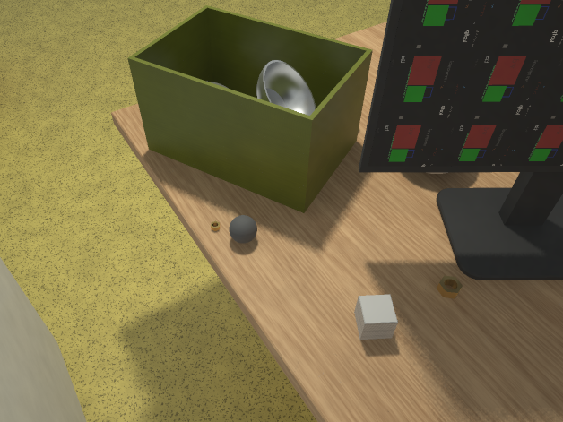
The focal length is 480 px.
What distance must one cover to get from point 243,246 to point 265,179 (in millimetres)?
110

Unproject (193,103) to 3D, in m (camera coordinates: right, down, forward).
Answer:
(-0.127, -0.155, 0.693)

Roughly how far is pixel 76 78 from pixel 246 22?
157.2 cm

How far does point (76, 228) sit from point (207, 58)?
88.3 centimetres

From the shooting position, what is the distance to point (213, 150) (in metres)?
0.739

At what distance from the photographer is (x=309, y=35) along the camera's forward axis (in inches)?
29.68

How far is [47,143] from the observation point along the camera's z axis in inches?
70.33

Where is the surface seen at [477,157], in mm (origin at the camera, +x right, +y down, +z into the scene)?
(238, -65, 599)

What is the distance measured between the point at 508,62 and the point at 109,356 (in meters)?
1.107

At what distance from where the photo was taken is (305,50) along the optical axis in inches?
30.52

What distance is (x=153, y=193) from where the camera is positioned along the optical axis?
5.317 ft

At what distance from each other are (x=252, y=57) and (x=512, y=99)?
0.446 m

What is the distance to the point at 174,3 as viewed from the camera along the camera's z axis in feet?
8.591

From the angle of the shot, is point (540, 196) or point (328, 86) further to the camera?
point (328, 86)

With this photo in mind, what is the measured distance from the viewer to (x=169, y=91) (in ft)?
2.300

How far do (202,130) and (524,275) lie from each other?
492mm

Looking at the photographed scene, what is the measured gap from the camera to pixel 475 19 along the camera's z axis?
0.472 m

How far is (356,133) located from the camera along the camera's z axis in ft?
2.715

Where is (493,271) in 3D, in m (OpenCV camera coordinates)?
(0.281, 0.081, 0.650)
